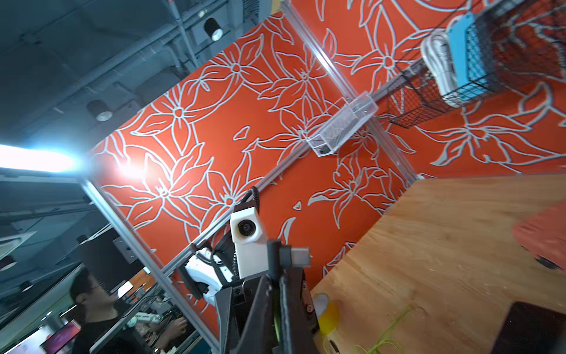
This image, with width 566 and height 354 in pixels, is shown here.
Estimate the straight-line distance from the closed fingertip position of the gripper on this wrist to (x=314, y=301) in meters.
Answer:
0.63

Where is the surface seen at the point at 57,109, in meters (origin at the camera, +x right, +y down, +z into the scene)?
(-1.941, -0.519, 1.745)

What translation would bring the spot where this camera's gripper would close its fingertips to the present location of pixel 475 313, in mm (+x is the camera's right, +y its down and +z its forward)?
(368, 193, 272)

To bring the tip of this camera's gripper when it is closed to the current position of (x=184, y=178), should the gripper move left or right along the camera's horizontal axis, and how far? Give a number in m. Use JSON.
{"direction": "left", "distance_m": 0.350}

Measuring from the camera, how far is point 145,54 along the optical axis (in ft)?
6.15

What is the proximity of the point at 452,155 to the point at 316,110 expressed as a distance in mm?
509

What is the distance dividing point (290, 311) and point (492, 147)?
0.80 meters

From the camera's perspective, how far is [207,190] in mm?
764

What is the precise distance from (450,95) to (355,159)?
0.45 meters

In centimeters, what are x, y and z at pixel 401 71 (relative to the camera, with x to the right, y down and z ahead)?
(38.6, -29.4, 61.5)

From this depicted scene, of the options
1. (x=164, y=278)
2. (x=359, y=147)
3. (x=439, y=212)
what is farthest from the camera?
(x=359, y=147)

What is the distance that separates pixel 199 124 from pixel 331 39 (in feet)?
1.99

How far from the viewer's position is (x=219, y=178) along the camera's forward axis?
77.4 cm

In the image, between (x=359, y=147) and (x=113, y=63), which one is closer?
(x=359, y=147)

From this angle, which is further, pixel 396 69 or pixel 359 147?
pixel 359 147

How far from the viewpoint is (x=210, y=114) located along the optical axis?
30.52 inches

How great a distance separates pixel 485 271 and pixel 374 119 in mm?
610

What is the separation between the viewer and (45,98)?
1.67m

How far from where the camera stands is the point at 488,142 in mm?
572

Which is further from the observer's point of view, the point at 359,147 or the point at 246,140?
the point at 359,147

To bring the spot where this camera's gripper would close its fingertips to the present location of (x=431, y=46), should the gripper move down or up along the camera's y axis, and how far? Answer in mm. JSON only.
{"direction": "up", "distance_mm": 325}

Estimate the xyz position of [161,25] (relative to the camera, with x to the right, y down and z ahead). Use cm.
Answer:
(-107.1, -127.0, 182.7)

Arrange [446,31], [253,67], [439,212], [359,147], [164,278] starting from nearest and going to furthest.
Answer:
1. [446,31]
2. [439,212]
3. [164,278]
4. [253,67]
5. [359,147]

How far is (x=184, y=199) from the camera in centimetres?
74.8

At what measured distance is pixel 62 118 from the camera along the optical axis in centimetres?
186.8

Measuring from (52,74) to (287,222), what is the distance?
2301 mm

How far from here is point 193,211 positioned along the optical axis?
752mm
